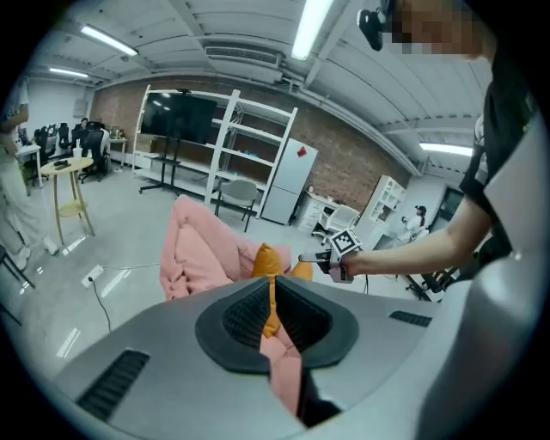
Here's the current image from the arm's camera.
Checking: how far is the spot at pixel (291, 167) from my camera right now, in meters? Approx. 2.02 meters.
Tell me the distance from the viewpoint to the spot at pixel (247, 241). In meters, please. Approx. 0.61 meters.
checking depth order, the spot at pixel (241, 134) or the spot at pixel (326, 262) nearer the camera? The spot at pixel (326, 262).
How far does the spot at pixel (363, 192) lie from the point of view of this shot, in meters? Approx. 2.77 meters.
